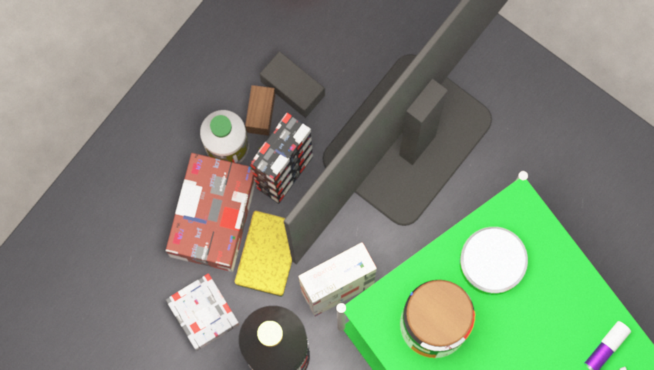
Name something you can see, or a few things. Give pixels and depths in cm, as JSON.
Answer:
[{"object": "monitor", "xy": [420, 143], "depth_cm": 220.0}, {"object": "box", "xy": [202, 312], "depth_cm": 224.5}]

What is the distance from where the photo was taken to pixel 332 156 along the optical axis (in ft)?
7.569

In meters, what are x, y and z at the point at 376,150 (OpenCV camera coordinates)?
(0.065, -0.045, 2.063)

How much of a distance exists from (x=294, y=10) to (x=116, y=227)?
417 millimetres

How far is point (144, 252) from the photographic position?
229.2cm

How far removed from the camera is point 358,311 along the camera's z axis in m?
2.032

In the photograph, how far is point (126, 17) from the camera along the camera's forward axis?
3336mm

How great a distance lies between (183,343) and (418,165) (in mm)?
426

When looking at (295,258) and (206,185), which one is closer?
(295,258)

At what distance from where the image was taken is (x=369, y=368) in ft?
7.405

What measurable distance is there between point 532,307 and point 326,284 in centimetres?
27.7

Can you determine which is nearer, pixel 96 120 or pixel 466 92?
pixel 466 92

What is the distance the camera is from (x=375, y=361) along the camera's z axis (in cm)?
225.1

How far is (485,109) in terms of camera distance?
7.608 feet

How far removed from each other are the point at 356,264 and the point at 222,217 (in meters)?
0.234

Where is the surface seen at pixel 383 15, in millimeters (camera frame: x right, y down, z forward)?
(85, -253, 2358)

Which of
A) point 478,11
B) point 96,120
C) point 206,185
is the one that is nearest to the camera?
point 478,11

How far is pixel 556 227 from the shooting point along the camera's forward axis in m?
2.051
